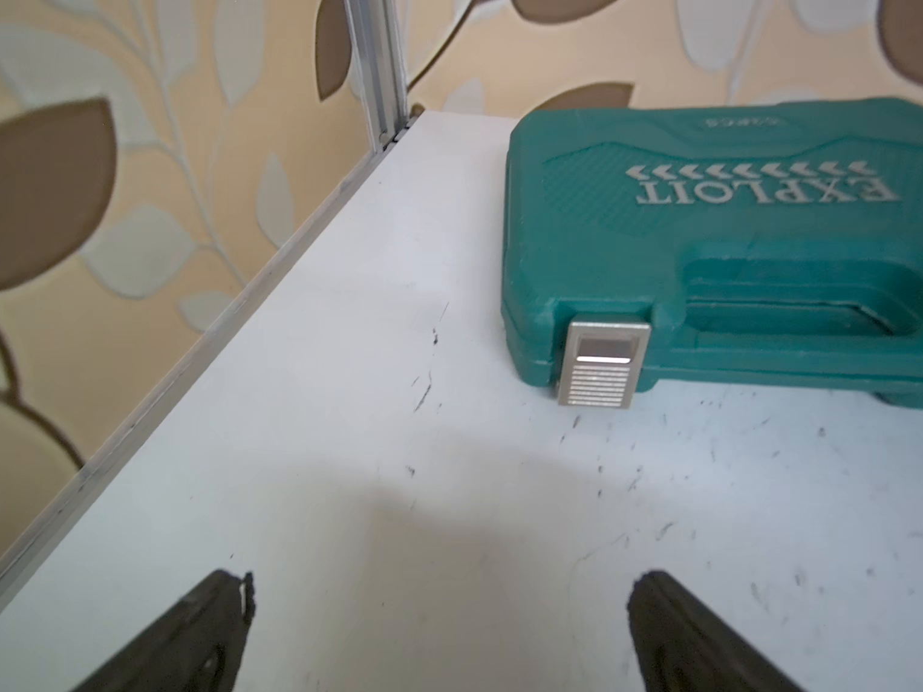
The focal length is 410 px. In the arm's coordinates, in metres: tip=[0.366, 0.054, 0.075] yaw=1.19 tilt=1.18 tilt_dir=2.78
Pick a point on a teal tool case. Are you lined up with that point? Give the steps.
Teal tool case: pixel (741, 250)
Where the gripper would land if lowered straight down: (448, 641)
Error right in the picture ≈ 0.134 m
Error up in the picture ≈ 0.128 m
Picture right, in the arm's axes = (cos(yaw), sin(yaw)) = (cos(1.19), sin(1.19)) = (0.372, 0.928)
Picture up, in the arm's axes = (-sin(yaw), cos(yaw)) = (-0.928, 0.372)
Move = error right · picture right + error up · picture up = 0.134 · (0.372, 0.928) + 0.128 · (-0.928, 0.372) = (-0.069, 0.172) m
Goal = tip + move = (0.366, 0.054) + (-0.069, 0.172) = (0.297, 0.226) m
Length of the move = √((-0.069)² + 0.172²) = 0.185 m
Lined up (within 0.02 m)? 0.185 ≥ 0.02, so no
